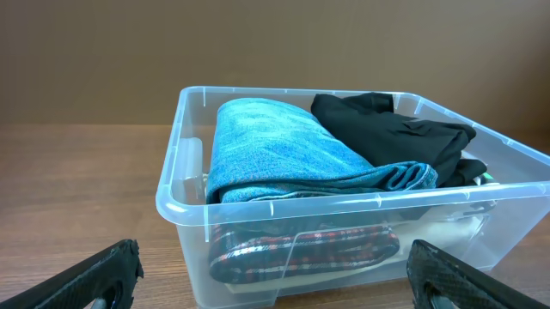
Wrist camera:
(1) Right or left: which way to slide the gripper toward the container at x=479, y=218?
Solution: Right, I think.
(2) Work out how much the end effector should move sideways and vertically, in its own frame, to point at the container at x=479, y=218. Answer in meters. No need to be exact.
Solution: Move the gripper 0.18m right and 0.09m down.
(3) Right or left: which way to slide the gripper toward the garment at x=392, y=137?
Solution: Right, I think.
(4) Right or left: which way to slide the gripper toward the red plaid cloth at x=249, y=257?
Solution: Left, I think.
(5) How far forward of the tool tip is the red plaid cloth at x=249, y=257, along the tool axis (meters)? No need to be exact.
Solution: Approximately 0.08m.
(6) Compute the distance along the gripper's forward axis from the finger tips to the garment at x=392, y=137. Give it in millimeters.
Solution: Around 201mm to go.
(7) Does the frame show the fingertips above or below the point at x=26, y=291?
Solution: In the frame, the fingertips are above the point at x=26, y=291.
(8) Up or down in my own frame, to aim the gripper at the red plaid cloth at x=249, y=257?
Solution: Move down.
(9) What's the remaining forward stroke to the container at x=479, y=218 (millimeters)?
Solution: Approximately 128mm.
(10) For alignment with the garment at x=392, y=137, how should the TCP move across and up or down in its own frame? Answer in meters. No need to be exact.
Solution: You'd move 0.12m right and 0.04m down.
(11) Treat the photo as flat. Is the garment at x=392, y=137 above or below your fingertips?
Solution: In the photo, the garment at x=392, y=137 is above the fingertips.
